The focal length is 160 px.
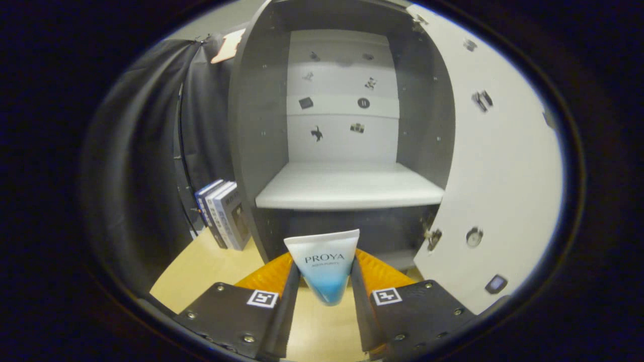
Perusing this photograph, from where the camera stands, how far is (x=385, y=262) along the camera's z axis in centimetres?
31.3

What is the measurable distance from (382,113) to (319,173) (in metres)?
0.304

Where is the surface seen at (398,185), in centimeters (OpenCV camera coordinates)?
(14.2, -0.5, 30.5)

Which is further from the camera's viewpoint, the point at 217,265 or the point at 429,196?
the point at 217,265

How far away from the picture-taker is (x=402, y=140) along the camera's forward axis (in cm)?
44.8

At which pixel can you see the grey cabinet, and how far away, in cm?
[256, 125], 25.5 cm

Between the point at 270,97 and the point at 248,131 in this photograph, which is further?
the point at 270,97

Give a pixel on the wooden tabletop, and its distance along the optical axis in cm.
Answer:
(200, 271), 37.3 cm

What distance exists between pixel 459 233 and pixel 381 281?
0.667 ft

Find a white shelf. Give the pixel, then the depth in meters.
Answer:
[346,188], 0.303 meters

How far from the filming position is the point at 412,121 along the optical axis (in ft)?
1.208

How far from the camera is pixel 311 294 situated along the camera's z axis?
1.154 ft

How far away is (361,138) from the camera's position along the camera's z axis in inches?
19.00

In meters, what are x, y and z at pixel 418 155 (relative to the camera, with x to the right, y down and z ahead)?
(0.233, -0.093, 0.365)

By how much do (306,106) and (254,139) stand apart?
0.896 ft

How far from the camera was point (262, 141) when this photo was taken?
0.290m

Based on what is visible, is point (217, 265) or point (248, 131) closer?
point (248, 131)

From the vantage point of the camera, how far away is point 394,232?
411 millimetres

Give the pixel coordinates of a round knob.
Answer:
(474, 236)

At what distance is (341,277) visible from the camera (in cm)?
11.8

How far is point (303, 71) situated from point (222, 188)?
530mm
